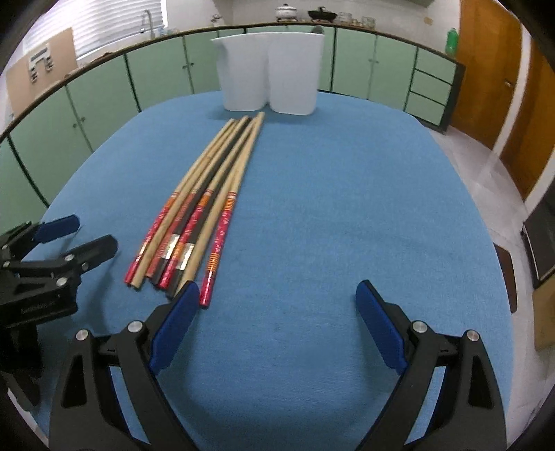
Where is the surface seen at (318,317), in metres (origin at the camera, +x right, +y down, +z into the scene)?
(0.023, 0.051, 0.110)

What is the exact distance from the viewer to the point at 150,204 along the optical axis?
6.63 inches

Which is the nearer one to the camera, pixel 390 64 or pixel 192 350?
pixel 192 350

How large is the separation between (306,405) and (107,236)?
17.1 cm

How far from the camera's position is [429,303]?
0.108m

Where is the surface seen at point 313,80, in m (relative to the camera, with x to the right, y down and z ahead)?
(0.046, -0.192, 0.228)

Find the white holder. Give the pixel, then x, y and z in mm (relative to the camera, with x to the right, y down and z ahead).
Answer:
(267, 73), at (-15, -211, 236)

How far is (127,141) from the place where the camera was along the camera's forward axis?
26.1 cm

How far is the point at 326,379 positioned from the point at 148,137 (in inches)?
13.88

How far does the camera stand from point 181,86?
1232 millimetres

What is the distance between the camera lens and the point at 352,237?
143 millimetres

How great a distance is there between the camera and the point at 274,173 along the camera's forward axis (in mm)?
187

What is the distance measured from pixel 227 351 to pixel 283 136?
0.218 m

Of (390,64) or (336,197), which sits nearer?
(336,197)

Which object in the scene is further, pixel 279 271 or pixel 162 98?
pixel 162 98

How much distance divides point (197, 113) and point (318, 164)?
0.766ft

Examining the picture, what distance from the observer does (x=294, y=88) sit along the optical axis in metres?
0.236

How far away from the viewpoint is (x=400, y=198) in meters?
0.167

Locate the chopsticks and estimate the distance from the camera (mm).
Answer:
(204, 205), 161 mm
